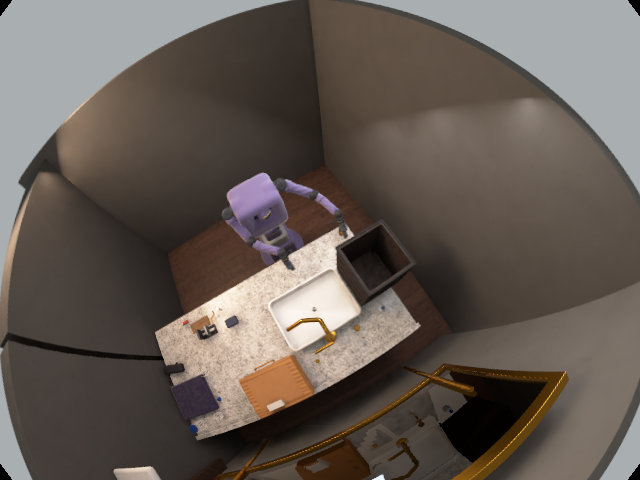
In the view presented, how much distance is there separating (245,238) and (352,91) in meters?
1.66

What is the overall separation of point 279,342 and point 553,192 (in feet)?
7.10

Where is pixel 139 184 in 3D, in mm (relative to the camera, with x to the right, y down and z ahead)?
(-2047, -630, 2069)

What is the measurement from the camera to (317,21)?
1.55 metres

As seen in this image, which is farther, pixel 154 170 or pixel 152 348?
pixel 154 170

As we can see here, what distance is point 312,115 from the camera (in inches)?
107.19

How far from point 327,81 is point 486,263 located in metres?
2.33

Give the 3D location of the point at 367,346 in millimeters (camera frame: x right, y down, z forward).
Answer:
(390, 874, 1770)

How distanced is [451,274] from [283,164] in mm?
2563

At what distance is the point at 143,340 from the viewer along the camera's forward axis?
5.610 feet

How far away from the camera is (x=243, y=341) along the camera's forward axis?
1.85 m

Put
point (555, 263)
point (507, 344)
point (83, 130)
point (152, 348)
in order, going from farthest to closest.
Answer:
point (152, 348) > point (83, 130) > point (507, 344) > point (555, 263)

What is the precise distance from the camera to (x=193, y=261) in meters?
3.15

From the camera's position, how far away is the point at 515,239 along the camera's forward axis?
3.705 ft

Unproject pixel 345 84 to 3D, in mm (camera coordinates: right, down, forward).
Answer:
(245, -1492, 1908)

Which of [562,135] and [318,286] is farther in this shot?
[318,286]

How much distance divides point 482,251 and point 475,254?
3.76 inches

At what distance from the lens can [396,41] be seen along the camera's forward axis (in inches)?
43.10

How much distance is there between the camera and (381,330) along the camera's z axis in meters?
1.81

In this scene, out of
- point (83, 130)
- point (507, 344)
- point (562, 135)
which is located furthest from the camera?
point (83, 130)

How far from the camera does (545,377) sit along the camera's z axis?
384 millimetres

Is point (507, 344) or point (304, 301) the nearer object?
point (507, 344)

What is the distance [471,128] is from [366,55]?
1010mm
